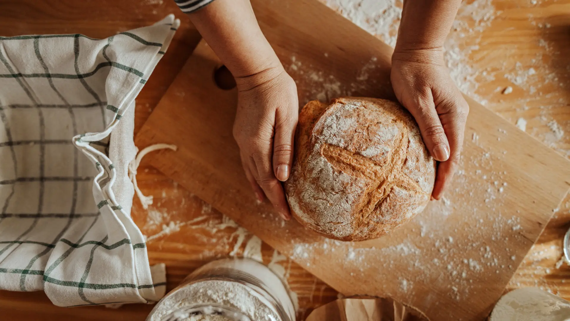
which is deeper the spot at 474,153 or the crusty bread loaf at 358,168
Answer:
the spot at 474,153
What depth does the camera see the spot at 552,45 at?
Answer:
57.5 centimetres
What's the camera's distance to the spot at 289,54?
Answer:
57.6 centimetres
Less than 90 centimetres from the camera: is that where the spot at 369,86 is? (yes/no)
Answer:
yes
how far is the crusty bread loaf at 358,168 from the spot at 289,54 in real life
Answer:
20.2 centimetres
